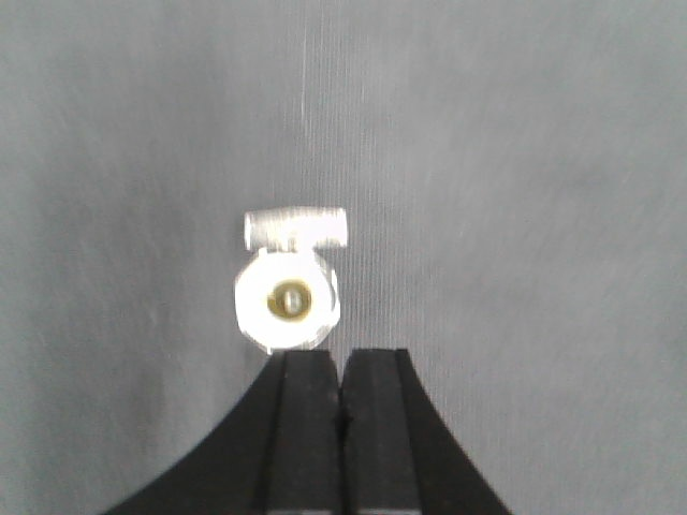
Prompt: If I'm looking through this camera, how far away is the point at 300,288? Tell me briefly.
Response: In this image, the depth of the point at 300,288 is roughly 23.1 centimeters.

Prompt: the camera and the point at 584,292 less than 13 centimeters apart? Reply YES or NO.
Response: NO.

Prompt: How far back from the lens is the point at 91,254? Tell me briefly.
Response: The distance between the lens and the point at 91,254 is 29.6 centimeters.

Prompt: How far do you reckon the point at 198,384 is from the point at 300,288? Tell me briefly.
Response: A string stretched from the point at 198,384 to the point at 300,288 would measure 9.8 centimeters.

Prompt: Quick one: depth of the point at 526,57? Tell me briefly.
Response: From the lens, the point at 526,57 is about 30.6 centimeters away.

Prompt: Compute the depth of the point at 438,181 in camera coordinates. Tell me briefly.
Response: The distance between the lens and the point at 438,181 is 29.6 centimeters.

Prompt: What's the camera depth reading for the point at 198,384? Tell me briefly.
Response: The estimated depth of the point at 198,384 from the camera is 28.5 centimeters.

Prompt: What distance separates the point at 404,329 from the camera? Tell me briefly.
Response: In camera coordinates, the point at 404,329 has a depth of 28.8 centimeters.

